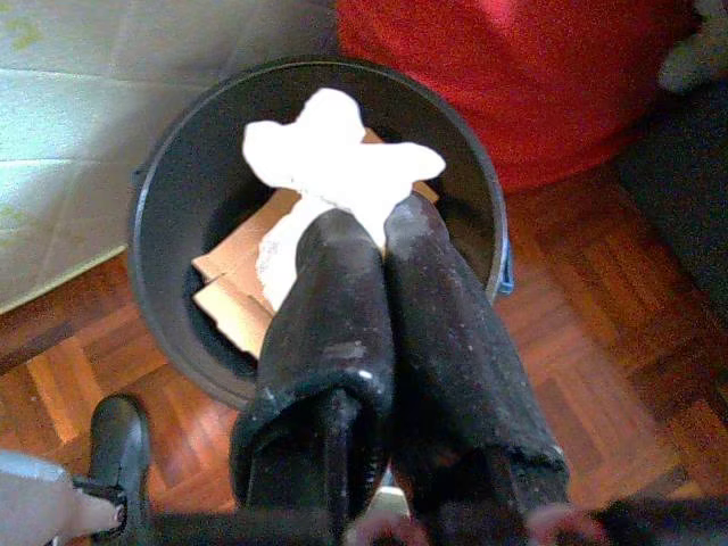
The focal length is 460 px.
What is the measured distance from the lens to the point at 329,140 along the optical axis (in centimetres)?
10.5

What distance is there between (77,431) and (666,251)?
2.710 feet

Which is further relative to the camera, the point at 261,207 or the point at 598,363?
the point at 598,363

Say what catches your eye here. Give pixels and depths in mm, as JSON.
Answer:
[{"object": "crumpled white tissue", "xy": [331, 154], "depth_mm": 99}, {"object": "black bin", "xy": [172, 183], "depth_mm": 383}]

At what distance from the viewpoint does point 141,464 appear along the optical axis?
1.867 ft

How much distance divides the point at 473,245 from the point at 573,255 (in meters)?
0.342

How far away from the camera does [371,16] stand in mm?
336

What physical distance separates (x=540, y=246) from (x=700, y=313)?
0.764 feet

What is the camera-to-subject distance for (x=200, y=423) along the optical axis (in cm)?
58.6

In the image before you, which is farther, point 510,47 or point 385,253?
point 510,47

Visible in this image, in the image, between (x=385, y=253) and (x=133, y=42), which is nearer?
(x=385, y=253)

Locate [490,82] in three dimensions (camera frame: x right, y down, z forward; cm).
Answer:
(11.2, -15.6, 38.5)

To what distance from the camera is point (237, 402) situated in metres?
0.313

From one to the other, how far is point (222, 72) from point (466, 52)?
0.232 m

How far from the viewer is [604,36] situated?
1.211 feet

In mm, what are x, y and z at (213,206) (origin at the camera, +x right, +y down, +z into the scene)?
(-142, -59, 447)

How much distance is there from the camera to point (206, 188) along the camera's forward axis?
426 millimetres

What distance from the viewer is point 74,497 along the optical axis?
47.1cm
